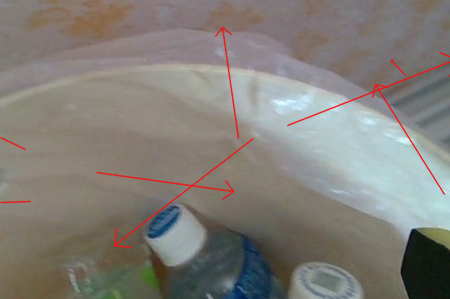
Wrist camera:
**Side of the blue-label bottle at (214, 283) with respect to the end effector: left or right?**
right

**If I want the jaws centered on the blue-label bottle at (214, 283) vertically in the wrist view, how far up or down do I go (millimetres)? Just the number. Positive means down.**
133

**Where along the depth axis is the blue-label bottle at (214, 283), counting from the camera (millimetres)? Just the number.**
245

